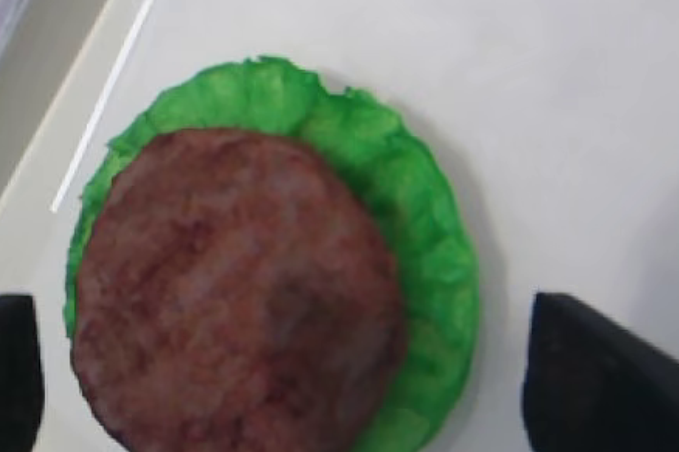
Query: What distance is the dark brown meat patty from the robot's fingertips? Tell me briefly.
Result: Distance is 2.0 in.
